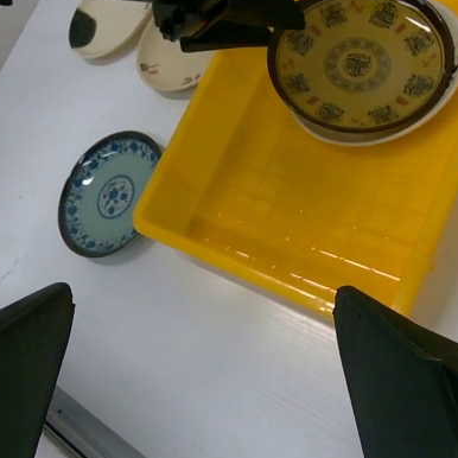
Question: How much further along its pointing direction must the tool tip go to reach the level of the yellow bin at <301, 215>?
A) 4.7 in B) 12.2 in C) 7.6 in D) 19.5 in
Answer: C

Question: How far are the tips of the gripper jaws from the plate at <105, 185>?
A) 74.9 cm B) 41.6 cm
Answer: B

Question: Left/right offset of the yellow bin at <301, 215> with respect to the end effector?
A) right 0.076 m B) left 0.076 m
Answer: A

